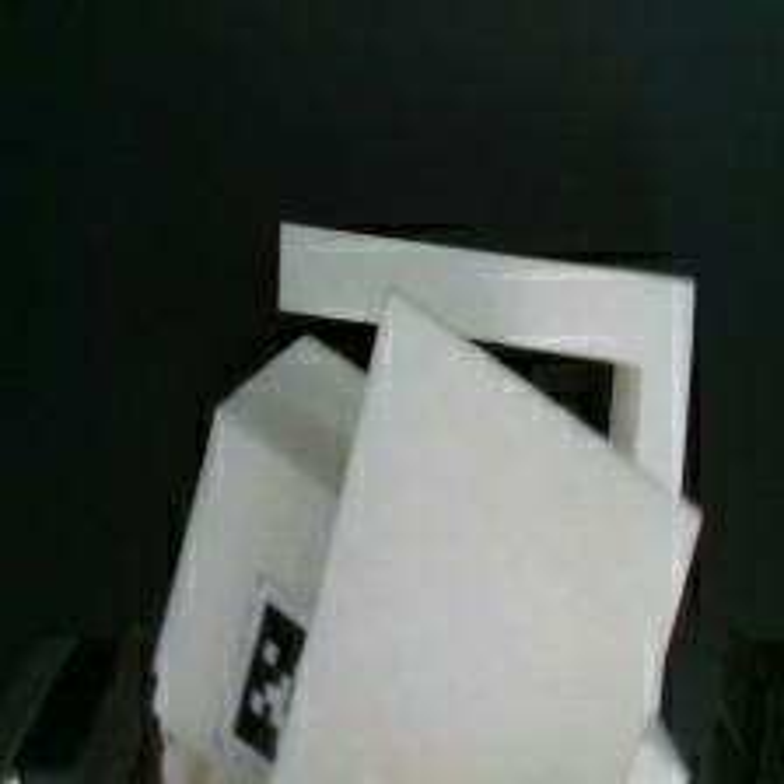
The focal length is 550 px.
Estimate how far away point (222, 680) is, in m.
0.13
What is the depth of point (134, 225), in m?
0.26
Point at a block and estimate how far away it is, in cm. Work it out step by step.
Pixel: (495, 607)
Edges: (337, 539), (671, 618)
Span in pixels = √((671 - 337)² + (618 - 539)²) = 343 px
Actual span ≈ 5.8 cm
Depth = focal length × actual span / span in pixels = 550 × 5.8 / 343 = 9.3 cm
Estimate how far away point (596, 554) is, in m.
0.10
